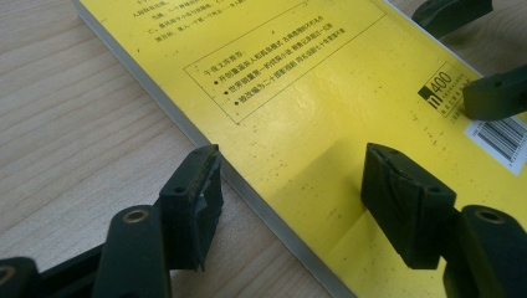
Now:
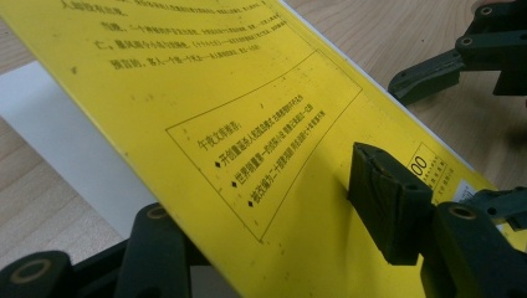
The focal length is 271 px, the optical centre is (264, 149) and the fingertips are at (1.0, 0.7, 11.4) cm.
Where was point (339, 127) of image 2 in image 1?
[359, 42]
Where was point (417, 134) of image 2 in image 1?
[441, 55]
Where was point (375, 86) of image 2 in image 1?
[399, 12]
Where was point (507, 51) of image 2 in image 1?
out of view
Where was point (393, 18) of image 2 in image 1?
out of view
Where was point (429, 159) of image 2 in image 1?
[454, 75]
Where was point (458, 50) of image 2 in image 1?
out of view
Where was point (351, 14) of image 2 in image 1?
out of view
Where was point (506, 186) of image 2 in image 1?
out of view
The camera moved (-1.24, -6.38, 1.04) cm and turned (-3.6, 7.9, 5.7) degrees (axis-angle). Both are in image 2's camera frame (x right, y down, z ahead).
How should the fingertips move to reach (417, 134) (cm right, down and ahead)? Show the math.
Match in image 1: (441, 55)
Lens distortion: small
With the camera's turn undone = (441, 55) rotated by (3.6, -7.9, -5.7) degrees = (385, 29)
Shift in y = 29 - 134 = -105 px
Pixels from centre = 29 - 149 = -120 px
Depth = (focal length · move down - pixels from centre · move ahead) / shift = (271 · (-6.38) - (-120) · 1.04) / (-105) = (-1728.98 - (-124.8)) / (-105) = -1604.18 / (-105) = 15.3 cm
Right of the camera = (x - centre x) · depth / focal length = (417 - 264) · 15.3 / 271 = 8.6 cm
Down from the camera = (y - centre y) · depth / focal length = (134 - 149) · 15.3 / 271 = -0.8 cm
From the fingertips = (right, down, depth) - fingertips = (8.6, -0.8, 15.3) - (1.0, 0.7, 11.4) = (7.6, -1.5, 3.9) cm
If I closed now, would that point be between the fingertips? no
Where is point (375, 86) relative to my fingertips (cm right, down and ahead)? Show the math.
Match in image 1: (399, 12)
Lens distortion: small
With the camera's turn undone = (399, 12) rotated by (3.6, -7.9, -5.7) degrees = (344, -13)
Shift in y = -13 - 86 = -99 px
Pixels from centre = -13 - 149 = -162 px
Depth = (focal length · move down - pixels from centre · move ahead) / shift = (271 · (-6.38) - (-162) · 1.04) / (-99) = (-1728.98 - (-168.48)) / (-99) = -1560.5 / (-99) = 15.8 cm
Right of the camera = (x - centre x) · depth / focal length = (375 - 264) · 15.8 / 271 = 6.5 cm
Down from the camera = (y - centre y) · depth / focal length = (86 - 149) · 15.8 / 271 = -3.7 cm
From the fingertips = (right, down, depth) - fingertips = (6.5, -3.7, 15.8) - (1.0, 0.7, 11.4) = (5.5, -4.4, 4.4) cm
If I closed now, would that point be between the fingertips? no
